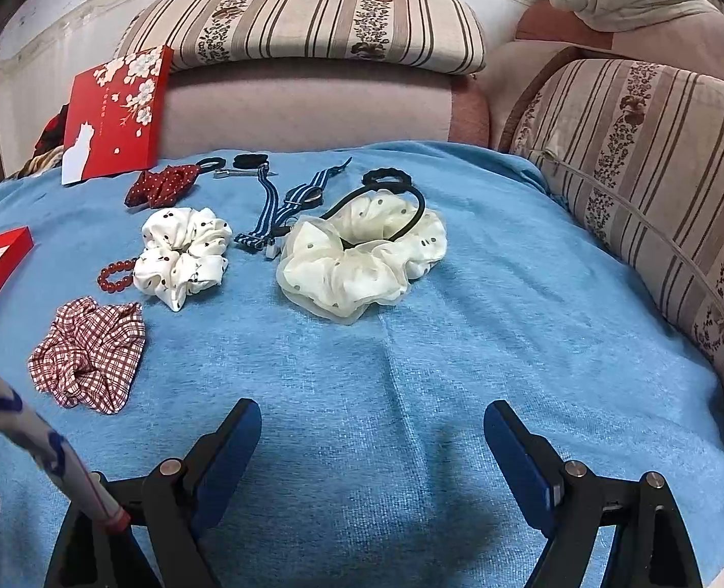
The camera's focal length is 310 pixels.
Query: How far off is the spot at pixel (431, 474) from whoever took this picture? Round it.
Result: around 12 centimeters
Query: which is nearer, the spot at pixel (316, 358) or the spot at pixel (175, 130)
Result: the spot at pixel (316, 358)
Query: Nearer to camera: the spot at pixel (275, 316), or the spot at pixel (355, 138)?
Result: the spot at pixel (275, 316)
Query: Tell me the distance from the viewpoint to the spot at pixel (467, 241). Round it.
Result: around 28 centimeters
Query: Is the spot at pixel (484, 504) more than 6 centimeters from where the picture was taken? (yes/no)
Result: yes
